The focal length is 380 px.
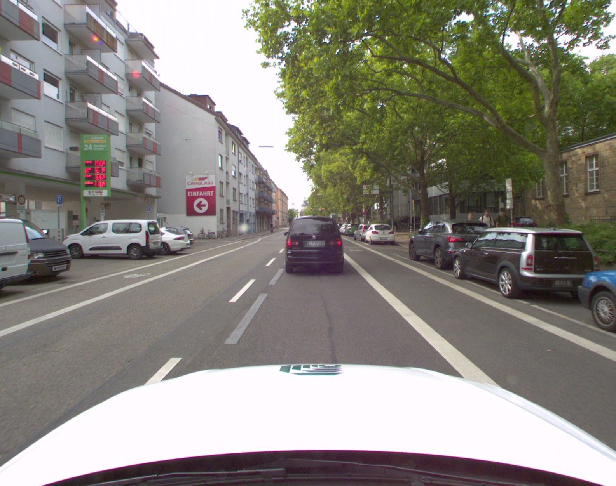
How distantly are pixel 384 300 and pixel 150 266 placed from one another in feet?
34.6

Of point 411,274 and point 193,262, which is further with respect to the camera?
point 193,262

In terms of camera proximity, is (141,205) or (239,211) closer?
(141,205)

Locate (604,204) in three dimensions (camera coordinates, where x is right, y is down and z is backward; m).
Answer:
(23.72, -3.09, -30.30)

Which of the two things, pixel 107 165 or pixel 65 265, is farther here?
pixel 107 165

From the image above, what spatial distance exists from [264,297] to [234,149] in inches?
1696

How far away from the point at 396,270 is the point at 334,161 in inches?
1519

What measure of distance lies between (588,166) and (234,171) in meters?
36.9

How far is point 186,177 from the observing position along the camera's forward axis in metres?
37.4

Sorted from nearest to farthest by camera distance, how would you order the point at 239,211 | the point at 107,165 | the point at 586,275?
the point at 586,275 < the point at 107,165 < the point at 239,211

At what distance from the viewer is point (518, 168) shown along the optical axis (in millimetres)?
30464

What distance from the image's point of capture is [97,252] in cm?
1720

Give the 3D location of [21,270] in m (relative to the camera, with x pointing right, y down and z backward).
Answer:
(-7.03, 0.65, -9.23)

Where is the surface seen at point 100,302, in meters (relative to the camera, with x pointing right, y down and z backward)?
(-4.21, 1.19, -7.68)

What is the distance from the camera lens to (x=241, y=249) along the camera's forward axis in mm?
22965

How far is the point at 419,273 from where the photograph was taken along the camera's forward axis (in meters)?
11.3

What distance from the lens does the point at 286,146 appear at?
3192 cm

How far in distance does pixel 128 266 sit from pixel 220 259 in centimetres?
361

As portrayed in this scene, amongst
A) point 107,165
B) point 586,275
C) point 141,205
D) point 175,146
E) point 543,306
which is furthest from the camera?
point 175,146

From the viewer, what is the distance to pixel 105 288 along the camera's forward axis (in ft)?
31.9

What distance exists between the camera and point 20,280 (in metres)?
9.12

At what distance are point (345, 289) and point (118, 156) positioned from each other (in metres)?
26.1

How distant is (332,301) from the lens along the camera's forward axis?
7.35 meters
